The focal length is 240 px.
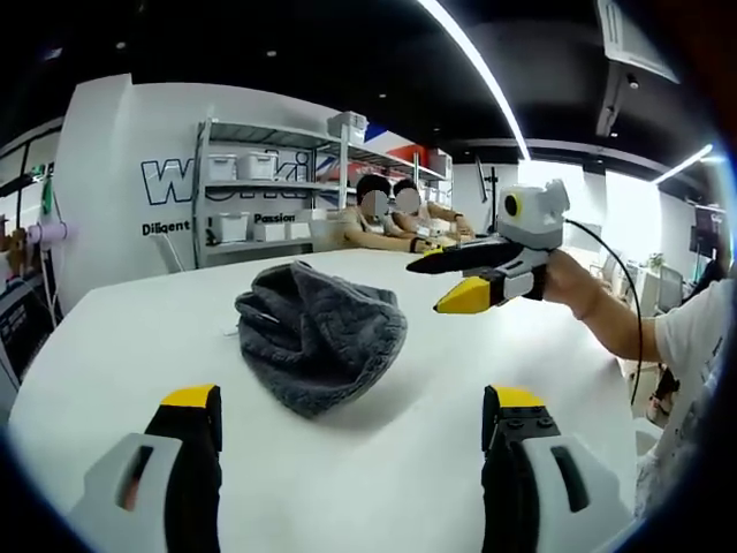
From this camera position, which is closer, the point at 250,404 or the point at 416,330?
the point at 250,404

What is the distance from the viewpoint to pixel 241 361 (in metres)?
0.27

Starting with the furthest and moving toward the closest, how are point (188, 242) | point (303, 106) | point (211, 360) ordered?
point (303, 106)
point (188, 242)
point (211, 360)

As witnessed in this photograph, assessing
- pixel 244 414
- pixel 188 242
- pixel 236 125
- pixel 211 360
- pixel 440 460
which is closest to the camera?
pixel 440 460

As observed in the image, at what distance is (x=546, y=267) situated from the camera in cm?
21.1

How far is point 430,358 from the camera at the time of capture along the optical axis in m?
0.30

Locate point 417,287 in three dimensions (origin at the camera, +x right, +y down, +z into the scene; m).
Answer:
(0.131, 0.023, 0.617)

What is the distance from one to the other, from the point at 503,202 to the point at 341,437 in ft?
0.94

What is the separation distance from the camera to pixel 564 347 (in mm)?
289

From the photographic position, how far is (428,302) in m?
0.51

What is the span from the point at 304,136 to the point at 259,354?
87.11 inches

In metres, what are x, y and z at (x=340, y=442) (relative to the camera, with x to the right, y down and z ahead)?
(-0.022, 0.137, 0.170)

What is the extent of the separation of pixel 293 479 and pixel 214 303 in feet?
1.41

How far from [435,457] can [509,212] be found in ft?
0.82

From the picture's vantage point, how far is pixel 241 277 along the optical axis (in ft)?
2.20

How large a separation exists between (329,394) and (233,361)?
16.0 centimetres

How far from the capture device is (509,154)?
3494mm

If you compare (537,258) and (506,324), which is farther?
(506,324)

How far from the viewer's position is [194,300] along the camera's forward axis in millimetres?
460

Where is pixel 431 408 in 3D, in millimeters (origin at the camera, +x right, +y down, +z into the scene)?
(64, 129, 212)

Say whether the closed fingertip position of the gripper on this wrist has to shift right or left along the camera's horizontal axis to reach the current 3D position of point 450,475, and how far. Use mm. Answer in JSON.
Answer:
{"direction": "right", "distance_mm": 67}

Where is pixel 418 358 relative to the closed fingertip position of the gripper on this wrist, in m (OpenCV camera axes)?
(0.071, 0.054, 0.178)

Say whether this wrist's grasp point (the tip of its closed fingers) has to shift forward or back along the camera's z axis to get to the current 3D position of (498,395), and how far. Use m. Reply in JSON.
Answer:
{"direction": "back", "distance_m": 0.043}

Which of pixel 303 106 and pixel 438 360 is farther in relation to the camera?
pixel 303 106

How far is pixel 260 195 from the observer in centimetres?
221.4

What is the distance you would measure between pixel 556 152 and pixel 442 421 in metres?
4.76

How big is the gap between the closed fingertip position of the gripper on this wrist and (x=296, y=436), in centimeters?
11.3
